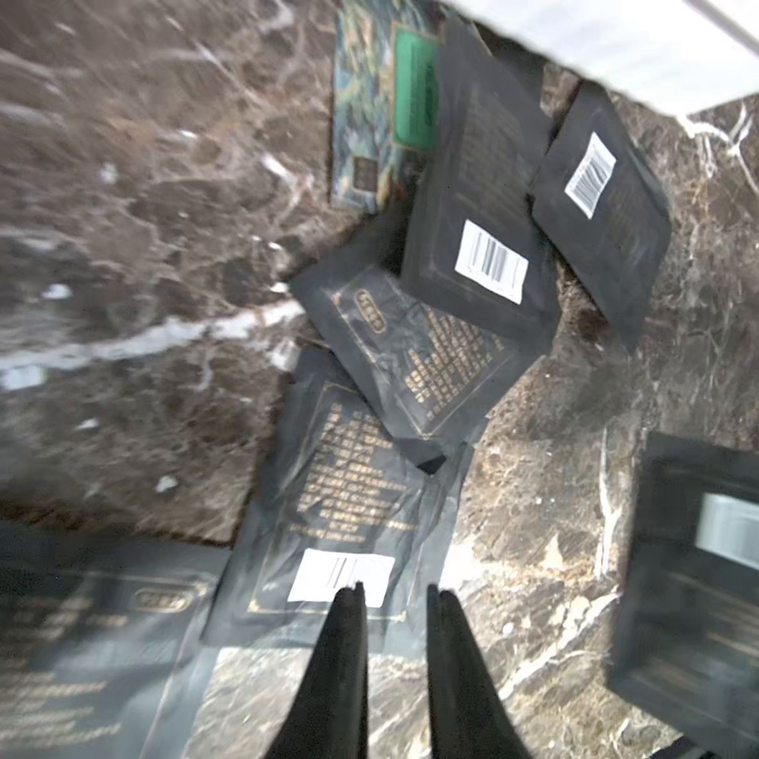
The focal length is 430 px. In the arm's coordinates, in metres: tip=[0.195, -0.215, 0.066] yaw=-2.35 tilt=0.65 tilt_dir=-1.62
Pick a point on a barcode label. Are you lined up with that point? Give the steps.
Barcode label: at (323, 571)
Where the gripper would land if lowered vertically: (329, 524)
Offset right in the picture ≈ -0.002 m
Offset up in the picture ≈ -0.015 m
Picture right, in the arm's axes = (cos(yaw), sin(yaw)) = (cos(-2.35), sin(-2.35)) = (-0.703, -0.711)
Picture up, in the arm's axes = (-sin(yaw), cos(yaw)) = (0.711, -0.703)
Move = offset right × picture right + offset up × picture up = -0.002 × (-0.703, -0.711) + (-0.015) × (0.711, -0.703) = (-0.009, 0.012) m
Goal = tip + move = (0.195, -0.215) + (-0.009, 0.012) = (0.186, -0.203) m
Distance to move = √((-0.009)² + 0.012²) = 0.015 m
Lined up (within 0.02 m)? 0.015 < 0.02, so yes
